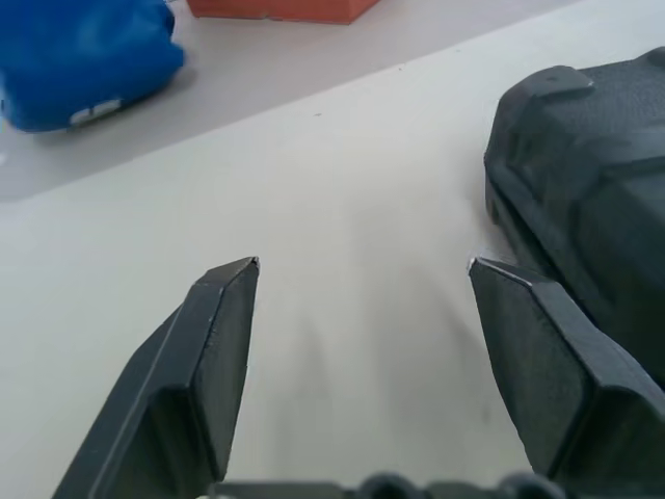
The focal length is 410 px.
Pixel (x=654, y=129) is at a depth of 128 millimetres.
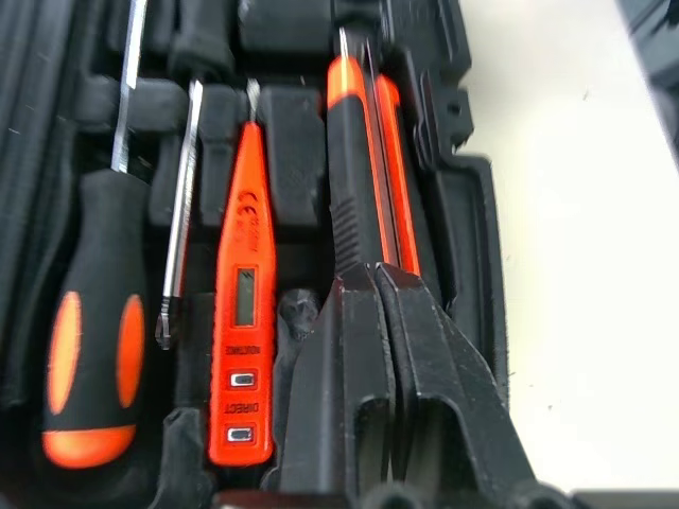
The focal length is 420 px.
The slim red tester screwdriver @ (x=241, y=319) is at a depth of 118 millimetres.
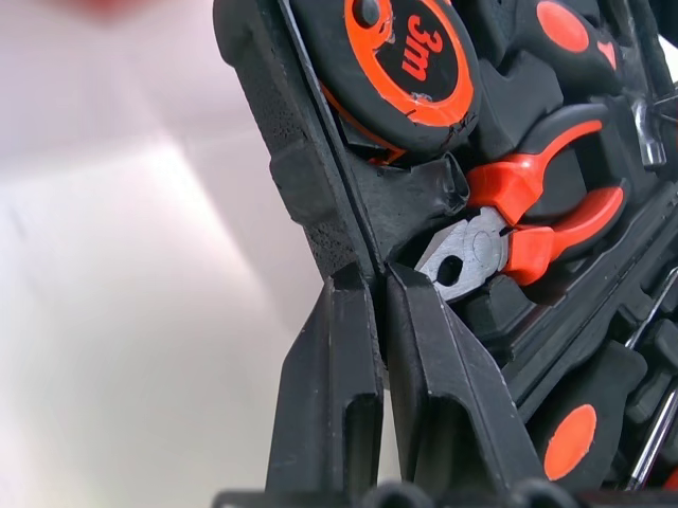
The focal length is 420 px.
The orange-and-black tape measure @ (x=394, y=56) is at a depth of 101 millimetres.
